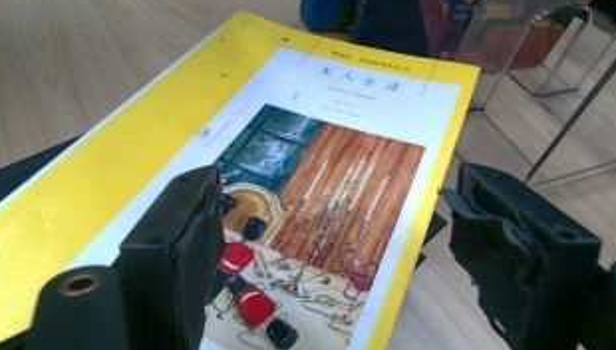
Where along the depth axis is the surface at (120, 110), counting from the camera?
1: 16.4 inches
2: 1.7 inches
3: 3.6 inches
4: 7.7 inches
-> 4
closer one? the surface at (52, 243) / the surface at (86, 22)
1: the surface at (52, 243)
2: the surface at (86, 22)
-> 1
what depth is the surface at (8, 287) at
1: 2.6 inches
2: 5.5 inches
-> 2
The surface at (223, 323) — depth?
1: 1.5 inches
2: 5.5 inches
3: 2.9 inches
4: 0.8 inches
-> 2
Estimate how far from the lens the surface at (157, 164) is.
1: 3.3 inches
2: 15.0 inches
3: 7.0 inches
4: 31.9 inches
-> 3
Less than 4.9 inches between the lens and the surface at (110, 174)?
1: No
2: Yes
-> 1
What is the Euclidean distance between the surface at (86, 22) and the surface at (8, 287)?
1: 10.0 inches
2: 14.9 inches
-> 1
